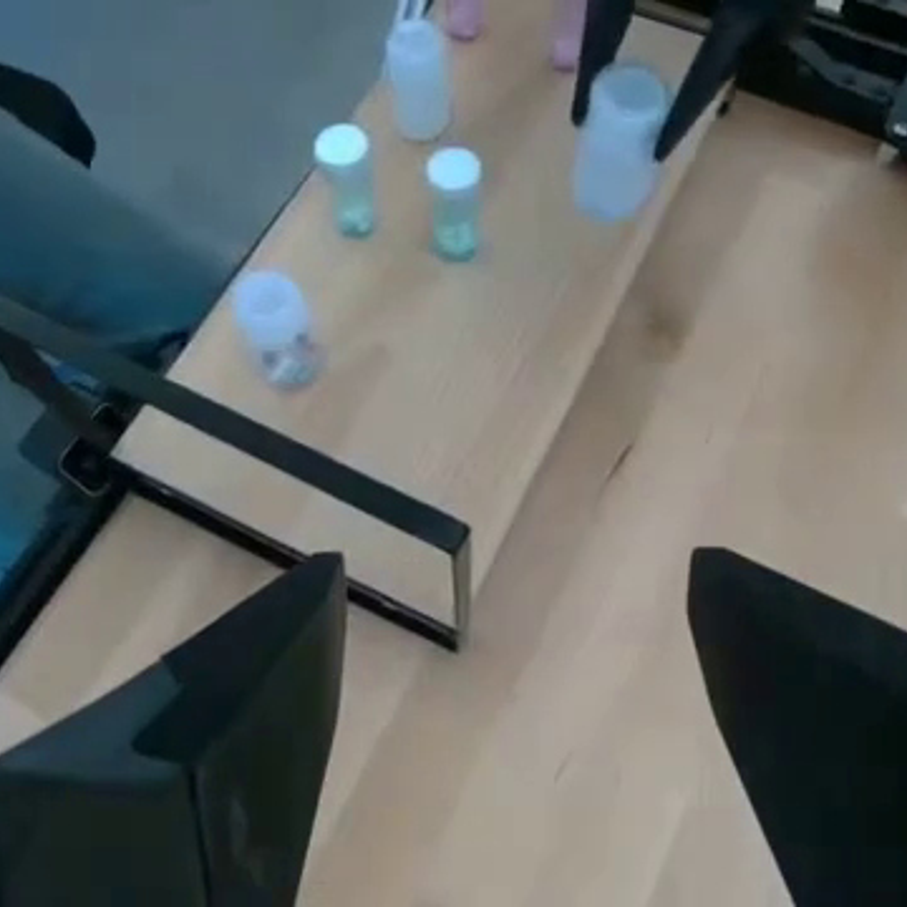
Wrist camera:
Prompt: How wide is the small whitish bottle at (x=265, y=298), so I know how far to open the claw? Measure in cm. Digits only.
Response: 3.1

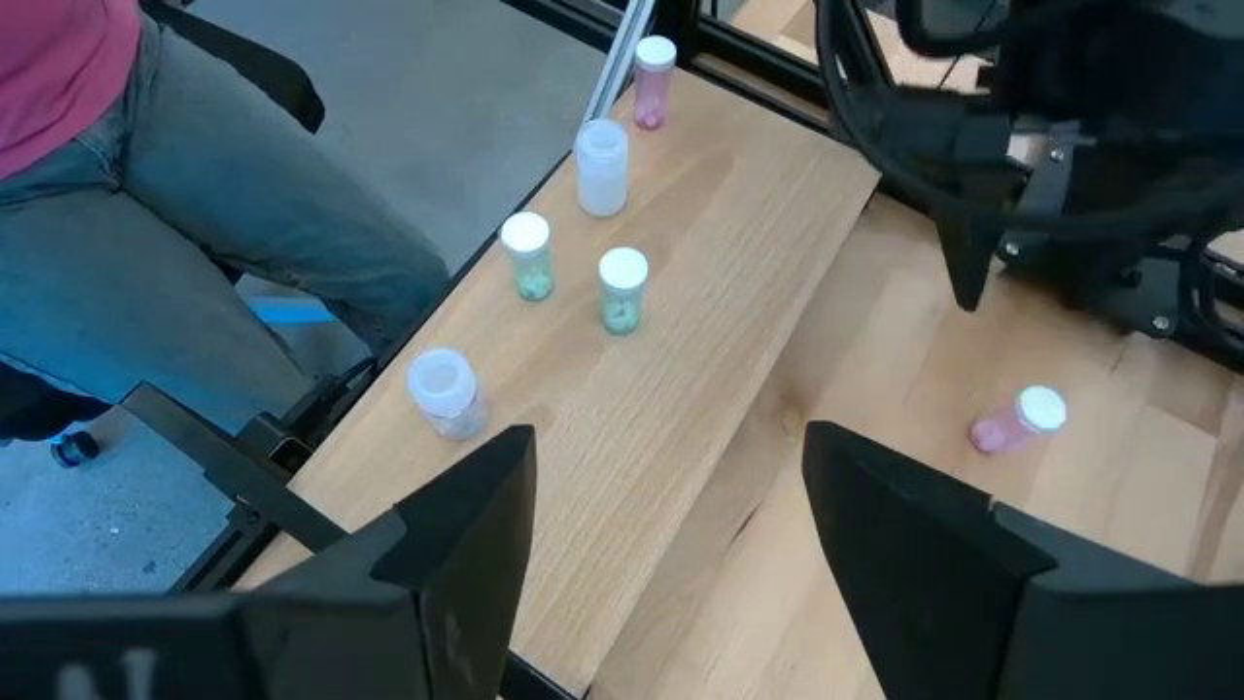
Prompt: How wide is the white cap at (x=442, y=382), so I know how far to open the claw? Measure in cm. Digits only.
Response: 3.0

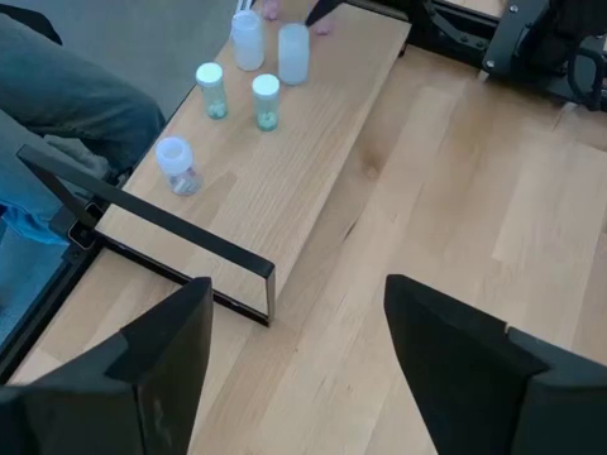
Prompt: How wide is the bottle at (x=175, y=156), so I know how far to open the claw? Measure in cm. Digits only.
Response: 3.0

